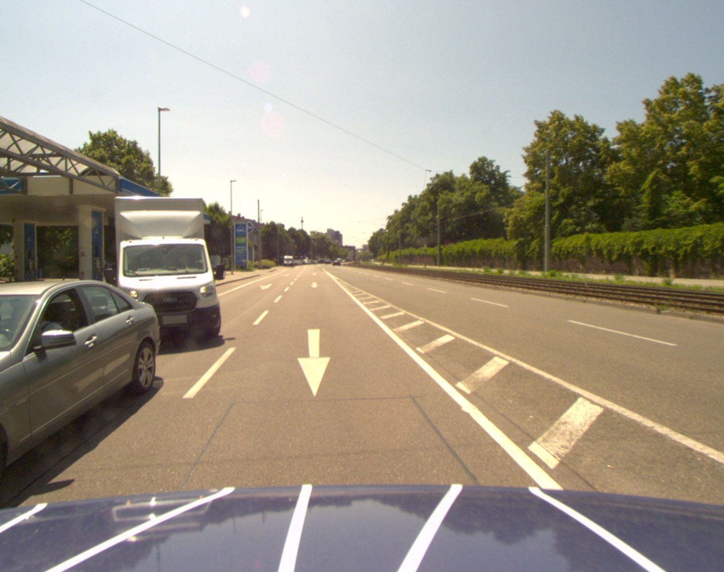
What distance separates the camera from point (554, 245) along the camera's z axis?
132 feet

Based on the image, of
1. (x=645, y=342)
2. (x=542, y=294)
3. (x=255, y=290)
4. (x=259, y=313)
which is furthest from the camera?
(x=255, y=290)

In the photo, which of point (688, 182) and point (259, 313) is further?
point (688, 182)

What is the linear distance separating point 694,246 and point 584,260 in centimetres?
1011

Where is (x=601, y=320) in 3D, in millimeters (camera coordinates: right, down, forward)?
(5896, 847, 12045)

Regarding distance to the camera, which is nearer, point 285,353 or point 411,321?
point 285,353

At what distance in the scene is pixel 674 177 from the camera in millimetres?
39063

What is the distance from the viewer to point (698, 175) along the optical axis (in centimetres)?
3582

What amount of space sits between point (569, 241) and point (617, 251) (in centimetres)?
591

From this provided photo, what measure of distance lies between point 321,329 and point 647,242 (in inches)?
1065

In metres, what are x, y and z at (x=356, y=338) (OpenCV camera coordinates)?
(-0.19, 1.08, 9.42)

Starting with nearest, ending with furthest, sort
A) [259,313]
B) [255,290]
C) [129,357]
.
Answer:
[129,357]
[259,313]
[255,290]

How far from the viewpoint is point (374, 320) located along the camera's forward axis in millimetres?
11941

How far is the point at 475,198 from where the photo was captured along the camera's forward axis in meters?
68.7

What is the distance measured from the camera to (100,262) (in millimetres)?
24324

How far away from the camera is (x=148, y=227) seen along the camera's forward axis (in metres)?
9.85

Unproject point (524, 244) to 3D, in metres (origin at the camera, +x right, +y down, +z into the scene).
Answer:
(15.44, -4.11, 45.45)

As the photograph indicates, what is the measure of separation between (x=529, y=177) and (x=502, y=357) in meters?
43.2

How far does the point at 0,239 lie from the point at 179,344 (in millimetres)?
47351

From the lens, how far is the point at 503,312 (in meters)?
13.6

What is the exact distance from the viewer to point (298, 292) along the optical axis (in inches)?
864

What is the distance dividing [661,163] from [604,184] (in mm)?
6825

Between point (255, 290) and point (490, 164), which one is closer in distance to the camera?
point (255, 290)
